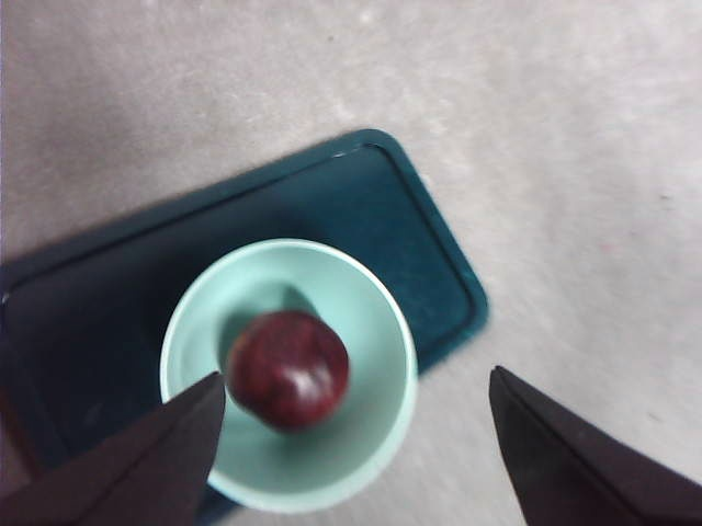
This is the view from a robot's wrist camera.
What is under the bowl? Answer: It is a dark teal tray with a raised rim.
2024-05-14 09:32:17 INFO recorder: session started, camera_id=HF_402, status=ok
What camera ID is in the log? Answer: The camera ID in the log is HF_402.
How much distance separates the camera from the pale green bowl @ (384,319)? Reply in plain English. Answer: I'd say 26.9 centimeters.
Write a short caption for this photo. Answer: A dark red, round fruit sits in a pale green bowl on a dark tray.
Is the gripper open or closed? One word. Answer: Open
